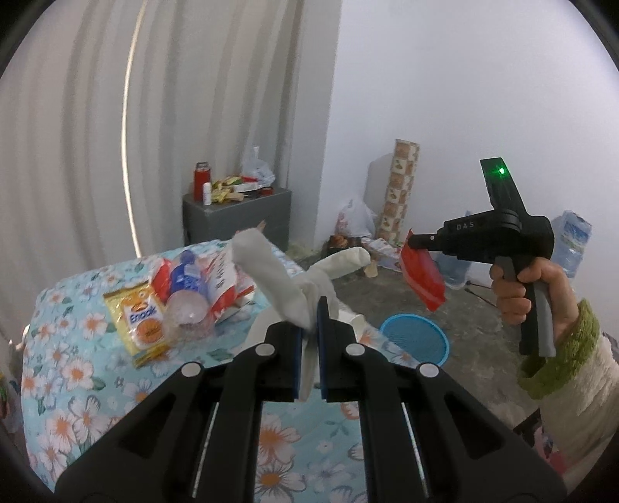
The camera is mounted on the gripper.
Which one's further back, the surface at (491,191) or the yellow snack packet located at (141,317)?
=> It would be the yellow snack packet located at (141,317).
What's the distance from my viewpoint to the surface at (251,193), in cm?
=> It's about 120.4cm away.
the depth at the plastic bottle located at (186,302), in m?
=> Close to 0.262m.
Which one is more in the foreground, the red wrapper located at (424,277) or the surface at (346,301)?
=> The red wrapper located at (424,277) is nearer the lens.
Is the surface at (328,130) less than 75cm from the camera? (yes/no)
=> No.
